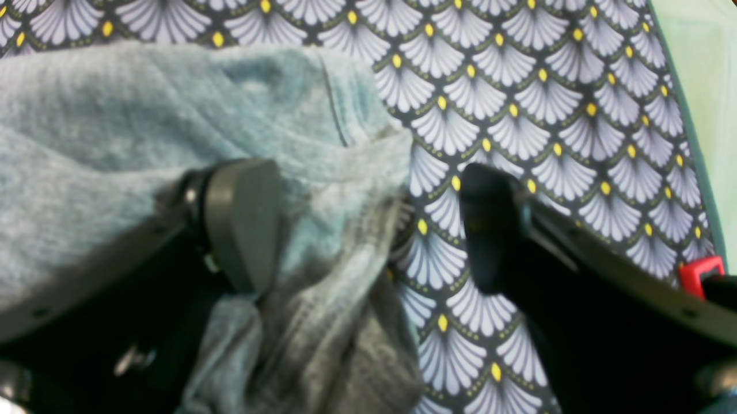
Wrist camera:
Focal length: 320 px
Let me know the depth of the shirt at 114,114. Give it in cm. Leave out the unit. 8.3
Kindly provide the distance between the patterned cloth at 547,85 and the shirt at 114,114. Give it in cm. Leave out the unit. 18.1
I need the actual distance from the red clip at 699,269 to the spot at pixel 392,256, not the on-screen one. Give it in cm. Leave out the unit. 16.0
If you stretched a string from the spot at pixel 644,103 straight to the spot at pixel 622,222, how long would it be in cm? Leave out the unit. 7.3
